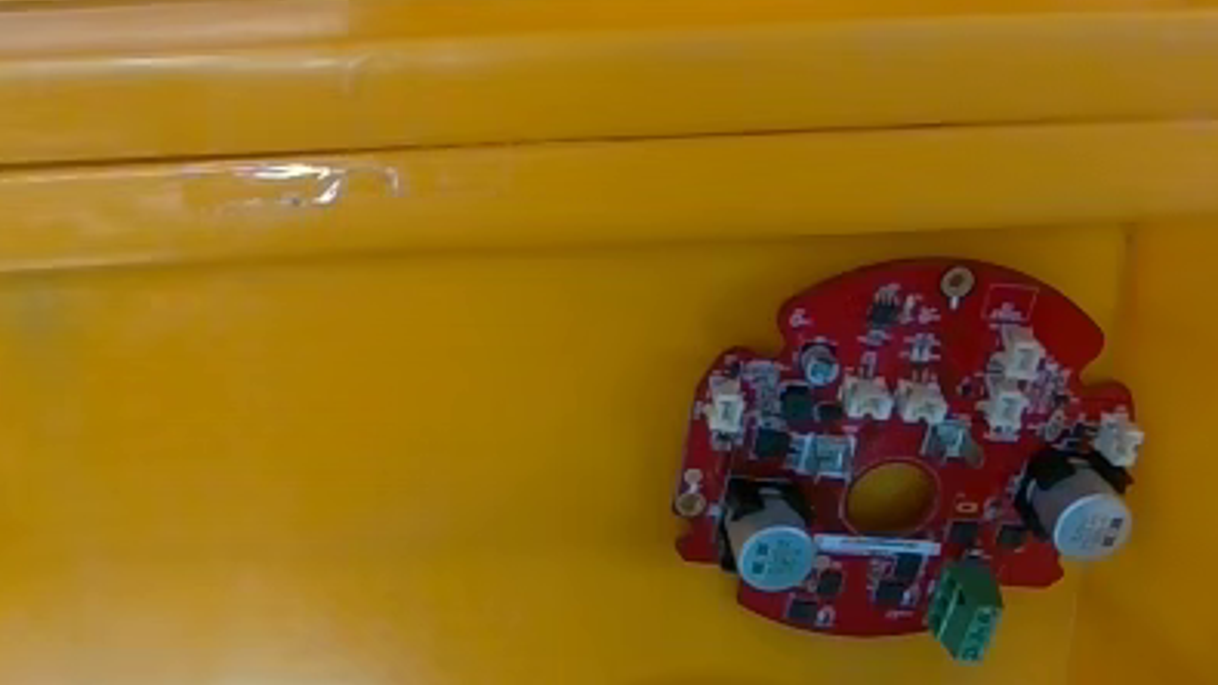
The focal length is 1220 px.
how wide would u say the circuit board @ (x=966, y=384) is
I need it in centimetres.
8.5 centimetres
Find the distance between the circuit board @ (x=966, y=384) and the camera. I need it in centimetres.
24.0 centimetres
